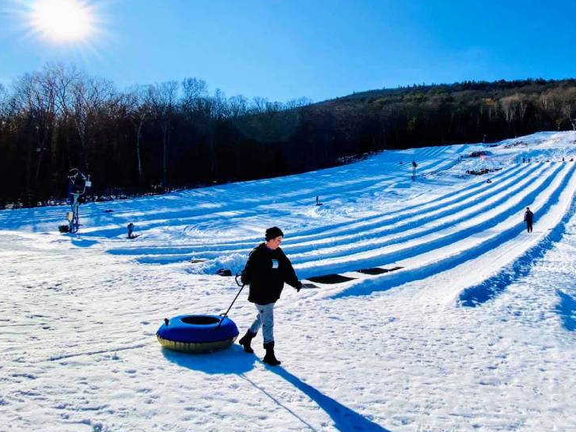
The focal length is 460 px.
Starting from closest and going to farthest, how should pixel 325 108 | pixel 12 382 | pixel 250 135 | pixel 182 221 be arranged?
pixel 12 382, pixel 182 221, pixel 250 135, pixel 325 108

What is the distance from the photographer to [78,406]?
471cm

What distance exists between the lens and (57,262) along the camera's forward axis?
14.0 m

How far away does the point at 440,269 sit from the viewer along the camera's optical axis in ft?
49.0

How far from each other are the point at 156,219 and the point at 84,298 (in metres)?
17.6

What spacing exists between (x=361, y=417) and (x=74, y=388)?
2992 millimetres

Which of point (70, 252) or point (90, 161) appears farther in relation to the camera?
point (90, 161)

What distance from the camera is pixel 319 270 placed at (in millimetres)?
14388

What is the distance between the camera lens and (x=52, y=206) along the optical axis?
105ft

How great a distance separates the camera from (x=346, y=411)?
483 cm

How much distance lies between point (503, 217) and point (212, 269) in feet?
61.7

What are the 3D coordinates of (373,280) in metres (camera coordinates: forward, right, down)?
(12.58, 2.39, 1.80)

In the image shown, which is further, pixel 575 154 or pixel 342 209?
pixel 575 154

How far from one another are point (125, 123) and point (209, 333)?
52029 mm

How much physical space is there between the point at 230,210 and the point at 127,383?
2555 cm

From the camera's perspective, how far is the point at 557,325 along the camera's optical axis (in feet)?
30.0

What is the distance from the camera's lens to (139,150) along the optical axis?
5294 centimetres

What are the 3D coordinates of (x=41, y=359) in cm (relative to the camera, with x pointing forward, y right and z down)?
(597, -293, 173)

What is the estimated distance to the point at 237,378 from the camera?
5563mm

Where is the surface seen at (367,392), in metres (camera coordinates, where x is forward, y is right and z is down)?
(5.35, 0.95, 2.07)

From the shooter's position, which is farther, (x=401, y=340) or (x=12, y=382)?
(x=401, y=340)

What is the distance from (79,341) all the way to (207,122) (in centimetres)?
5339

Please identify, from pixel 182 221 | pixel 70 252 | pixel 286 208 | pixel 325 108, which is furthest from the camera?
pixel 325 108
